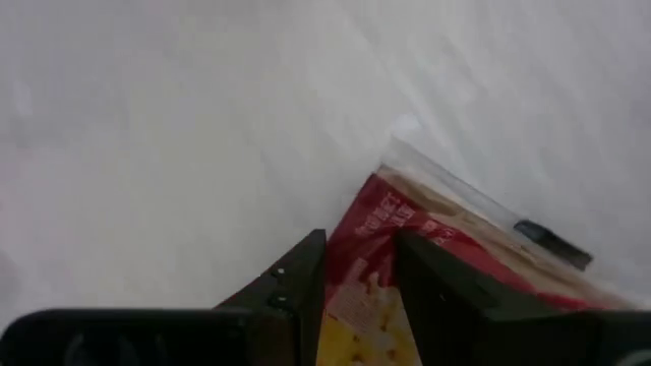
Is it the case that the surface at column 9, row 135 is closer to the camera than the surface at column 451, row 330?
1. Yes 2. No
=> 2
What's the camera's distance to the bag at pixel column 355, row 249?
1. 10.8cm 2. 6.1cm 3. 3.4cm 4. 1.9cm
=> 1
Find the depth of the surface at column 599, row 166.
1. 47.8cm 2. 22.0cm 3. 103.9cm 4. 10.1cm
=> 4
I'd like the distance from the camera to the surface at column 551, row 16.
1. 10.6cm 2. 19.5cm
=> 1
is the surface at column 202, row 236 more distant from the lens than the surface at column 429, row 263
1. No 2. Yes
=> 2
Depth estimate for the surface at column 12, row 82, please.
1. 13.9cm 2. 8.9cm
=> 1
